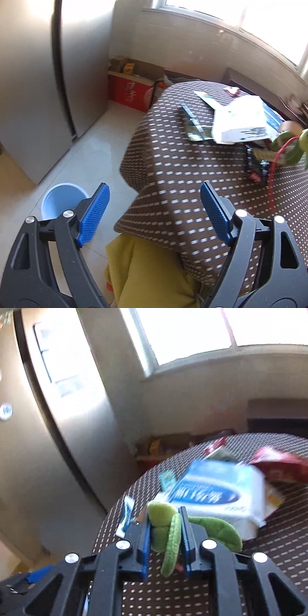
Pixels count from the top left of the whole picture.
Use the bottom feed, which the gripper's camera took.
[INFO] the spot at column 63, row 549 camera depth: 0.78 meters
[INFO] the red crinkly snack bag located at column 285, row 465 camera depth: 0.21 meters
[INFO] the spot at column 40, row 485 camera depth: 0.71 meters
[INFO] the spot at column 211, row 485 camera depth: 0.21 meters
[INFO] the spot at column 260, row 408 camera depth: 0.74 meters
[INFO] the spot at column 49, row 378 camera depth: 0.72 meters
